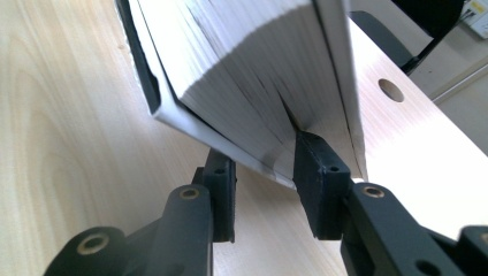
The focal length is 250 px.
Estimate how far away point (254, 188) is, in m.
0.218
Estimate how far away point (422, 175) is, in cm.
31.2
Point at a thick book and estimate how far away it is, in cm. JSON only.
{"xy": [243, 62], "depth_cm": 7.4}
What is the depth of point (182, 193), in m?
0.073
